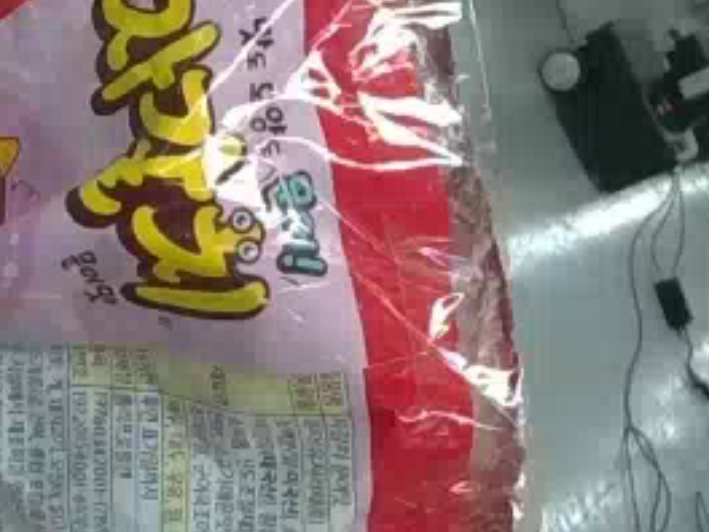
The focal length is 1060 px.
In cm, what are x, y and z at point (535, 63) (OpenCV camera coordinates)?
(71.1, -80.7, 430.7)

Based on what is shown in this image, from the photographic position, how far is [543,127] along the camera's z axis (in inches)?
164.73

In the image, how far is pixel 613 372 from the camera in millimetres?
3901

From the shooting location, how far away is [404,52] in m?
0.170

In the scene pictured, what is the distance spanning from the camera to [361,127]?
0.548 feet

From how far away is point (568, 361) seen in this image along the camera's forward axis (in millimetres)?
3684

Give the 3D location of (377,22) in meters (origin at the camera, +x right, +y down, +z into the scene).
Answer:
(0.003, -0.039, 0.170)

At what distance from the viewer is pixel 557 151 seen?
419.3 cm

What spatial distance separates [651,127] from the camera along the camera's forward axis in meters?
4.103

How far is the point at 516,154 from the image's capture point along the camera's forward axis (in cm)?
394.2

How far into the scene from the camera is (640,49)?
4.368 metres
